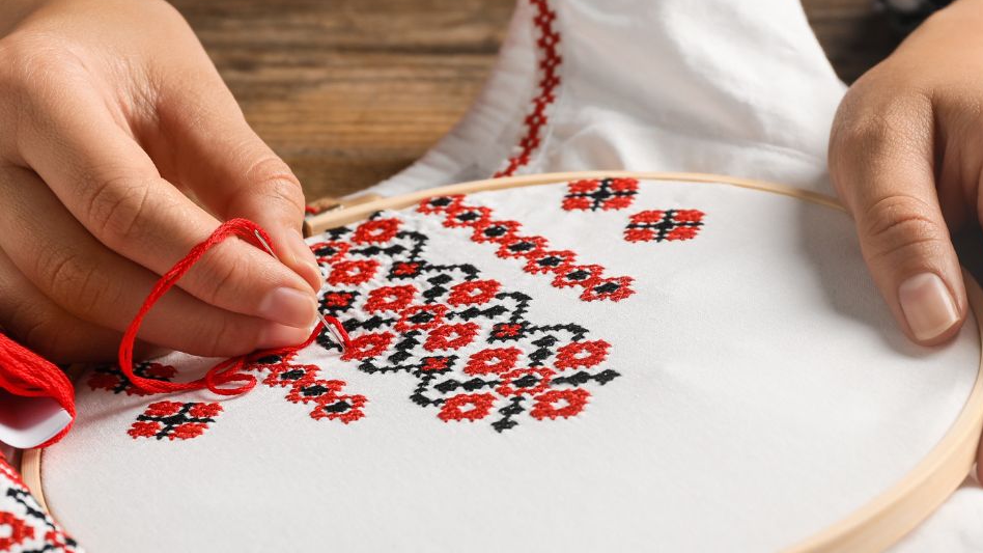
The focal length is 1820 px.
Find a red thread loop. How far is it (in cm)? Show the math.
Location: (226, 367)
Endpoints: (137, 387), (274, 255)
Size in the image = sqrt((274 - 137)**2 + (387 - 255)**2) = 190 px
Actual size ~ 5.3 cm
Distance = focal length * actual size / size in the image = 1820 * 5.3 / 190 = 50.8 cm
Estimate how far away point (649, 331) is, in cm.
50.8
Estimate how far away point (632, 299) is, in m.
0.52
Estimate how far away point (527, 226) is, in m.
0.57
